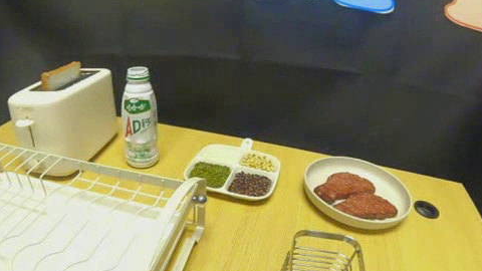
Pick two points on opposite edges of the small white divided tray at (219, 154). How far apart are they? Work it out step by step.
Physical span ≈ 15.6 cm
Edge pixels: (195, 155), (277, 178)
Span in the image = sqrt((277 - 195)^2 + (178 - 155)^2) = 85 px
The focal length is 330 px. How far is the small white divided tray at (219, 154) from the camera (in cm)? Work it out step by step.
Depth = focal length * physical span / span in the image = 330 * 15.6 / 85 = 60.6 cm
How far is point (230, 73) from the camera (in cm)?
69.9
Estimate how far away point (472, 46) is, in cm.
50.7
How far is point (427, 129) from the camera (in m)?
0.649
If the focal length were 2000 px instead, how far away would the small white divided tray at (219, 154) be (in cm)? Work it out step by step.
Depth = focal length * physical span / span in the image = 2000 * 15.6 / 85 = 367.1 cm
